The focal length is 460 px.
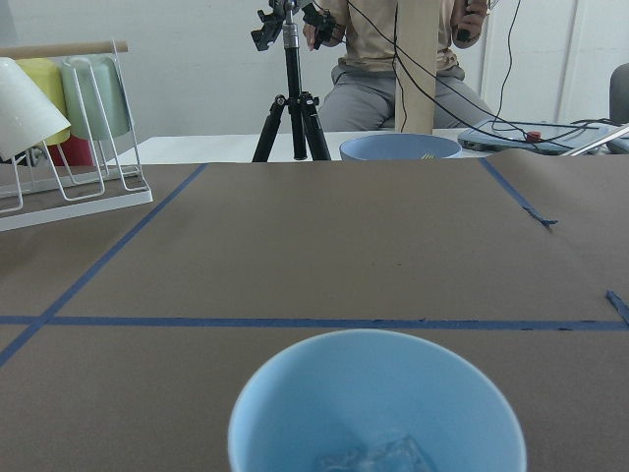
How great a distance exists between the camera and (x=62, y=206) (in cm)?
53.5

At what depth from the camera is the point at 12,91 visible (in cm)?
44.6

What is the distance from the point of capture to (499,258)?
380 millimetres

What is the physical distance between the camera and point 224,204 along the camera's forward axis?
525 mm

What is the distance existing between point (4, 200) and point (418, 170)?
522 millimetres

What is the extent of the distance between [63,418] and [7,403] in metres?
0.040

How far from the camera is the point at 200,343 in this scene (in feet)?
0.967

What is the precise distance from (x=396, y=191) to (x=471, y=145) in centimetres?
61.6

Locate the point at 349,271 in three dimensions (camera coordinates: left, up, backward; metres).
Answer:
(-0.028, -0.027, -0.371)

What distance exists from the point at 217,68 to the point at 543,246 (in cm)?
228.4

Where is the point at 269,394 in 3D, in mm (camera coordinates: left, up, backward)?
(18, -62, -181)

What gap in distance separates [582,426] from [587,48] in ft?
8.672

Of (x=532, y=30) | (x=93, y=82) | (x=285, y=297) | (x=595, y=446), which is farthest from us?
(x=532, y=30)

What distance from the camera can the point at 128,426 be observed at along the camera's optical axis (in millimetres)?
236

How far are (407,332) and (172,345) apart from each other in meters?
0.152

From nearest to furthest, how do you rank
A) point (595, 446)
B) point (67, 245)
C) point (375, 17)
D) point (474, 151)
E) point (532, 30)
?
point (595, 446) < point (67, 245) < point (474, 151) < point (375, 17) < point (532, 30)

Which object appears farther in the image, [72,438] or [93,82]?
[93,82]

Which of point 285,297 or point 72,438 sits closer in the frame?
point 72,438

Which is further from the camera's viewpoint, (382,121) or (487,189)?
(382,121)

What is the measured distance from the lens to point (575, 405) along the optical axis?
0.769 feet

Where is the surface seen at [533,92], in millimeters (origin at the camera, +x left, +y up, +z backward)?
(-1147, 766, -2399)

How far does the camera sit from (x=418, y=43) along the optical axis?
113.3 cm

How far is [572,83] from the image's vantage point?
2.373 meters
